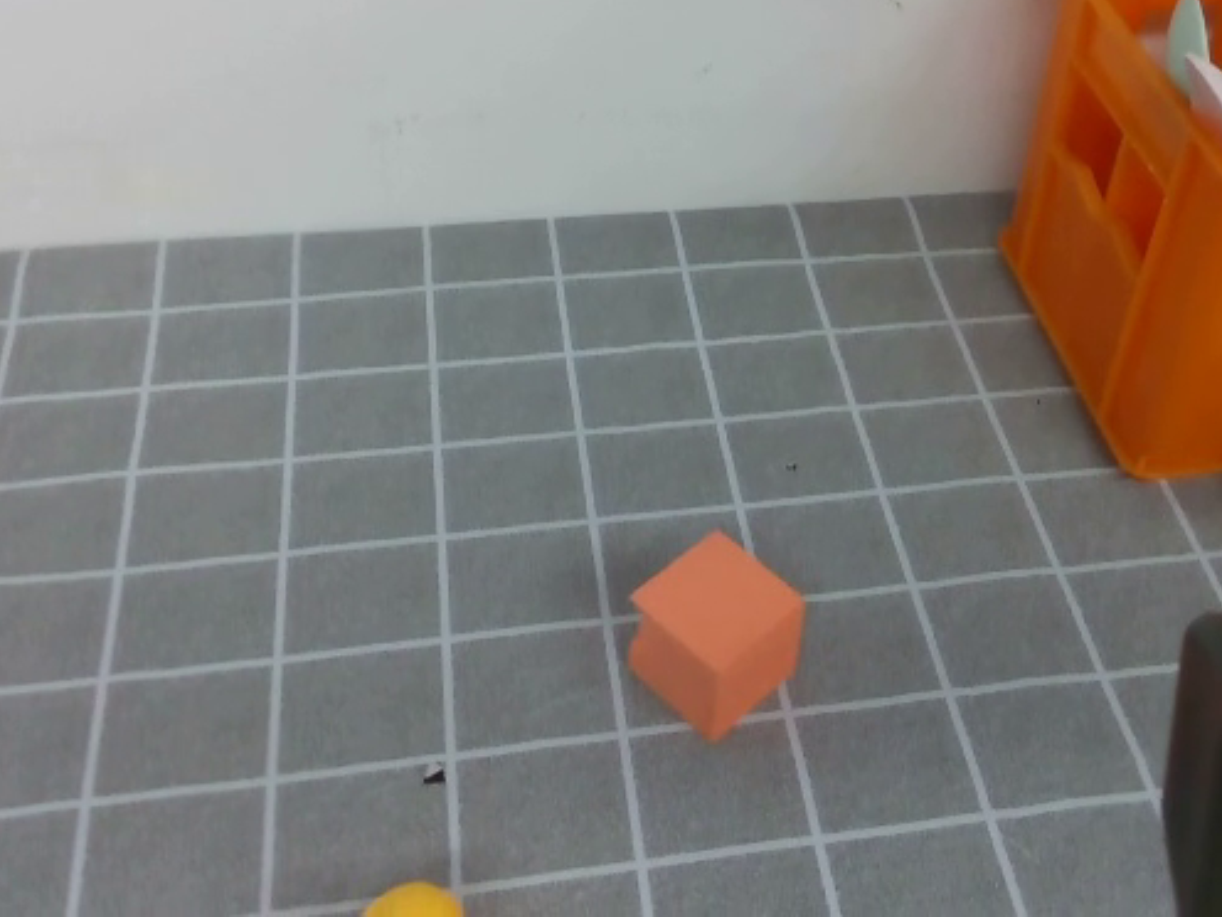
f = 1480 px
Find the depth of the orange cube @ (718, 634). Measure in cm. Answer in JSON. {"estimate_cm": 42.4}
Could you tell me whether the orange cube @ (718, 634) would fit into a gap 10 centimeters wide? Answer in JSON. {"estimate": true}
